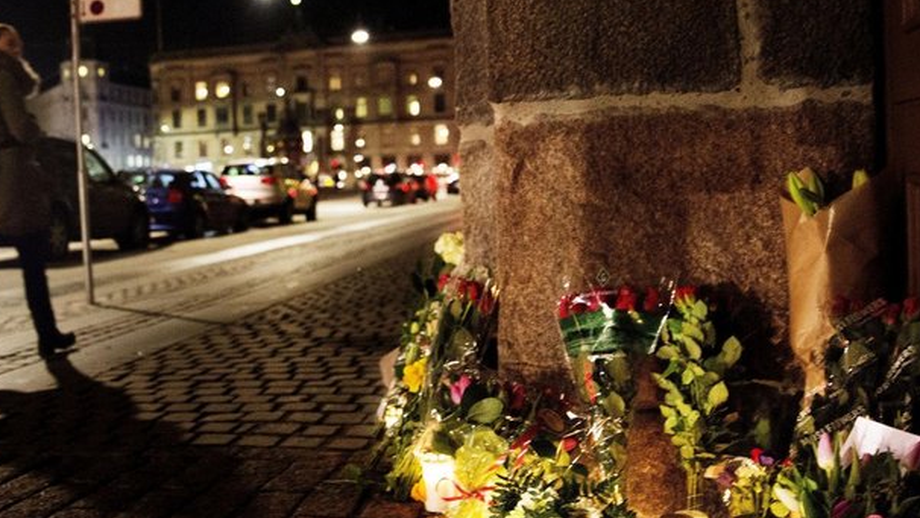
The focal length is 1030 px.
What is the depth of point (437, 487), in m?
3.135
